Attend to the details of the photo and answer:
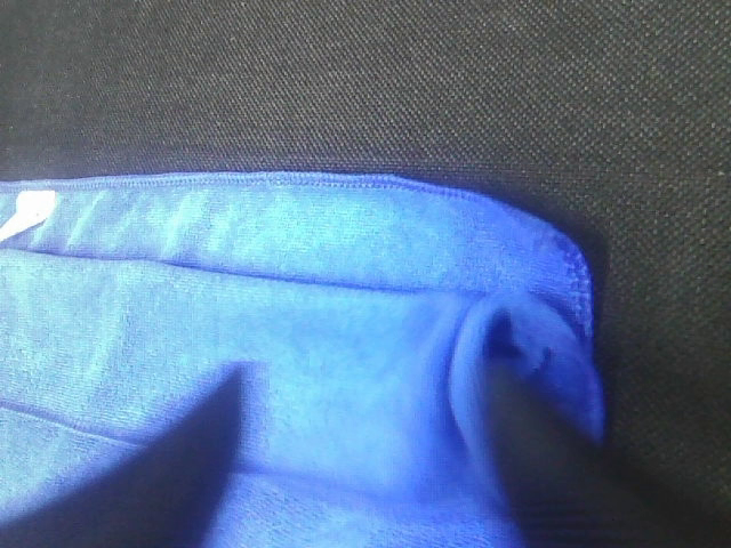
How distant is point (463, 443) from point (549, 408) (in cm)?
3.5

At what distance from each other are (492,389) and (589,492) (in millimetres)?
33

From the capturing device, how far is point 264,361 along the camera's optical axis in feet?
0.488

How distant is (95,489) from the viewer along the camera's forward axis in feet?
0.241

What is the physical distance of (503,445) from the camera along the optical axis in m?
0.099

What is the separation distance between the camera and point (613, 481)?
75 millimetres

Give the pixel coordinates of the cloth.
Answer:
[344, 321]

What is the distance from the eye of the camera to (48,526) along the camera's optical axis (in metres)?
0.063

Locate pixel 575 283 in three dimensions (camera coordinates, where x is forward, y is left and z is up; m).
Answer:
(0.126, -0.046, -0.006)

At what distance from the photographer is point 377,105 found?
0.170 metres

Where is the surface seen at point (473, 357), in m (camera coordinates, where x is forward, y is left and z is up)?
(0.123, -0.023, -0.022)

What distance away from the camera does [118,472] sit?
7.8cm

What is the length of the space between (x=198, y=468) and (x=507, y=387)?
0.054 metres

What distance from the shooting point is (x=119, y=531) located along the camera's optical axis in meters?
0.062
